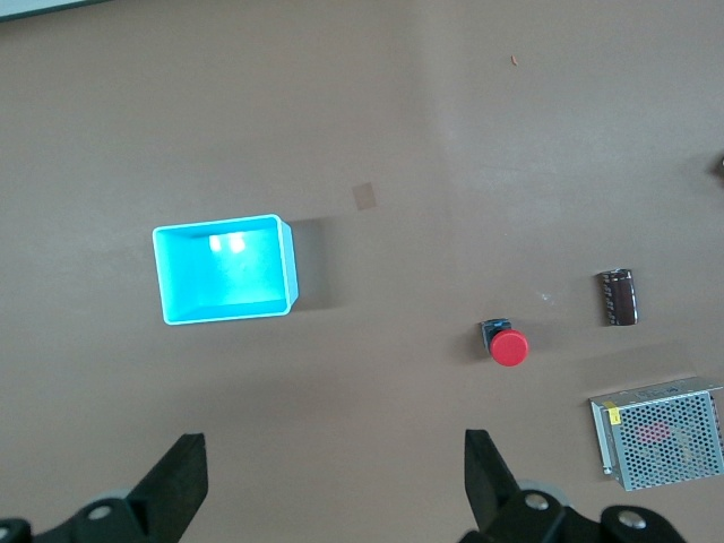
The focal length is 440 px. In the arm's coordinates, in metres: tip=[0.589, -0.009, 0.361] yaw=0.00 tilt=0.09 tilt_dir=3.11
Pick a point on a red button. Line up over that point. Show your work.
Red button: pixel (509, 345)
Where the gripper would land: (385, 301)
Gap right in the picture ≈ 0.131 m
Gap up in the picture ≈ -0.037 m
Picture right, in the arm's axes = (cos(yaw), sin(yaw)) = (cos(0.00), sin(0.00)) = (1.000, 0.000)
Picture up, in the arm's axes = (-sin(yaw), cos(yaw)) = (0.000, 1.000)
Move = gap right * picture right + gap up * picture up = 0.131 * (1.000, 0.000) + (-0.037) * (0.000, 1.000) = (0.131, -0.037) m
New position = tip + move = (0.589, -0.009) + (0.131, -0.037) = (0.720, -0.046) m
Length of the move = sqrt(0.131^2 + (-0.037)^2) = 0.136 m
Already lined up (within 0.02 m)? 0.136 >= 0.02, so no
